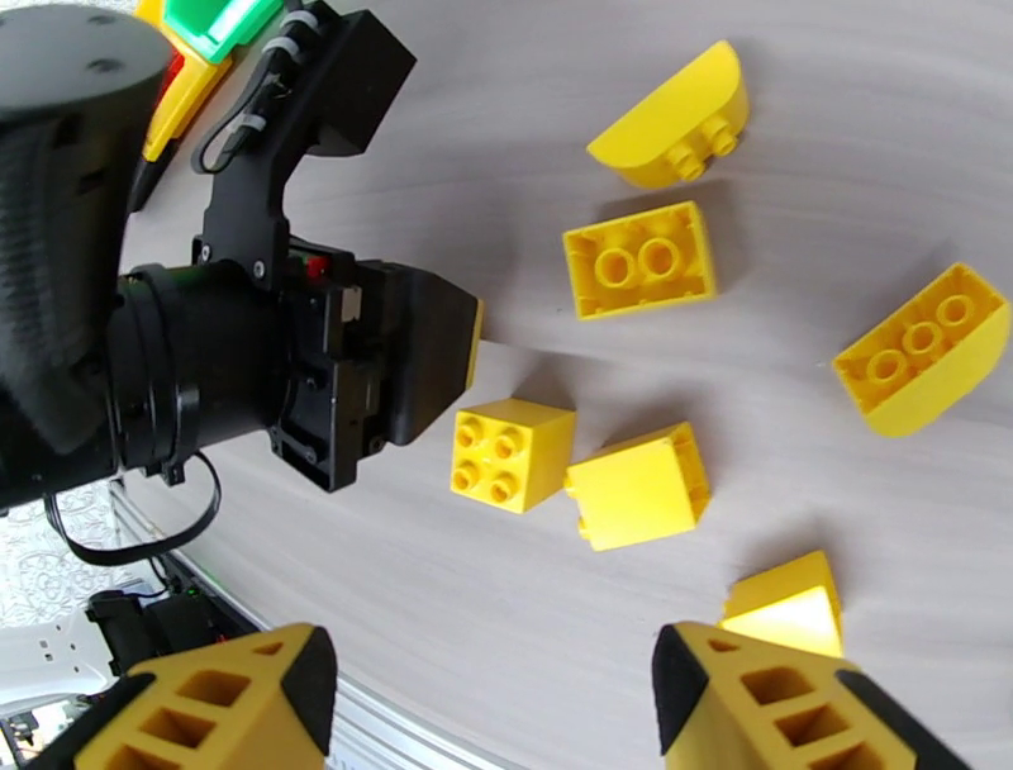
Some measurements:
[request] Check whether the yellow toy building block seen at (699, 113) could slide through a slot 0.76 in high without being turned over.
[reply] no
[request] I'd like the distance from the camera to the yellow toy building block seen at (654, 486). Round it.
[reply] 7 in
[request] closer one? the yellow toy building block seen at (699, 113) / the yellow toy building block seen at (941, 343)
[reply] the yellow toy building block seen at (941, 343)
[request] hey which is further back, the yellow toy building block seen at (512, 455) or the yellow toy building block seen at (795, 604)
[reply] the yellow toy building block seen at (512, 455)
